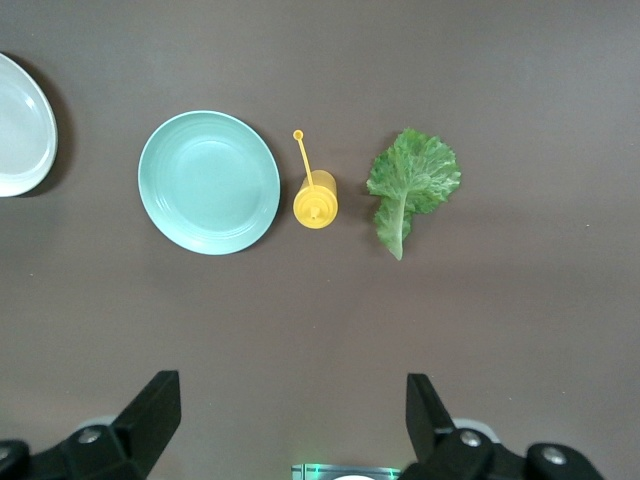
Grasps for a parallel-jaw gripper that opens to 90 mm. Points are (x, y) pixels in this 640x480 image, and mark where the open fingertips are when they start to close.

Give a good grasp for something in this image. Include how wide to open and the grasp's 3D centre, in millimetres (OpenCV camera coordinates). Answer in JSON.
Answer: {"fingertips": [[316, 233], [321, 159]], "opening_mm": 83, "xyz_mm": [-4, -49, 430]}

